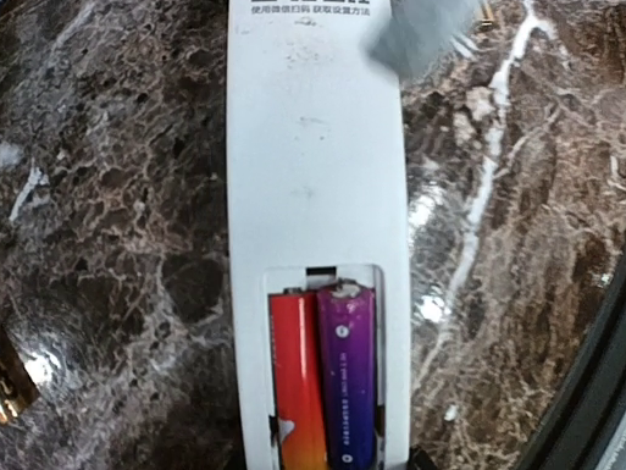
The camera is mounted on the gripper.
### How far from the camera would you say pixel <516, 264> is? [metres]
0.132

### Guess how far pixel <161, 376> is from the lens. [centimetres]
9.7

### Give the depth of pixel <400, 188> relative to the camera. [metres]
0.079

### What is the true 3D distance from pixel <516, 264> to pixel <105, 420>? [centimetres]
13.5

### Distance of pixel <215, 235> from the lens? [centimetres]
10.4

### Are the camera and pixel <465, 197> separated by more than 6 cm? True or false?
True.

